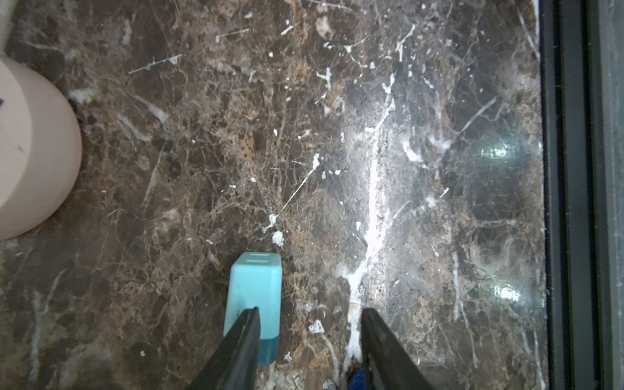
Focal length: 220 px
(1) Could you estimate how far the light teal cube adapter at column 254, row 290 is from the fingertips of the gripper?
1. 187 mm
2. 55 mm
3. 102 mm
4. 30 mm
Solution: 4. 30 mm
